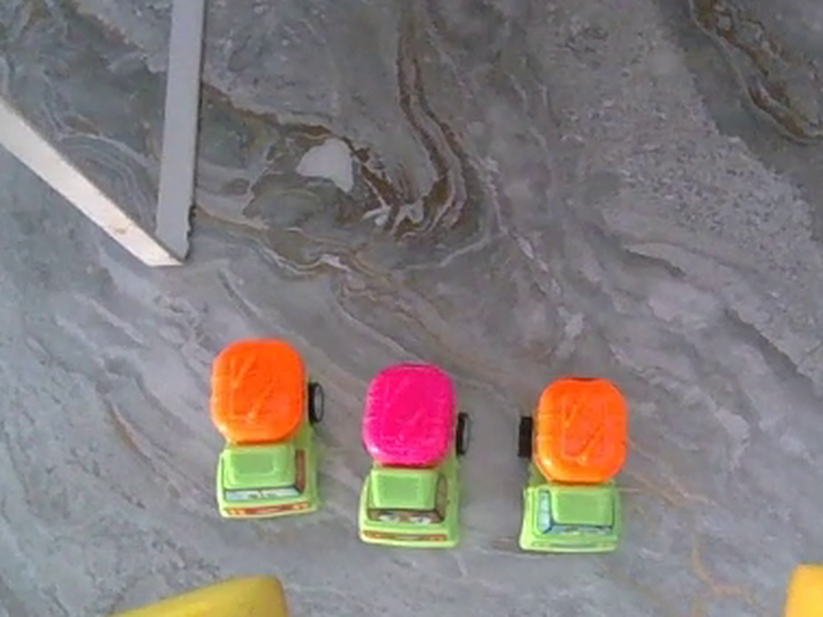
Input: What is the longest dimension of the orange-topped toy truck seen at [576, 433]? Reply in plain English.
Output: I make the orange-topped toy truck seen at [576, 433] about 5 cm.
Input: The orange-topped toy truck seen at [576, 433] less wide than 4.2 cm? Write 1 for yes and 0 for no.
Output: 1
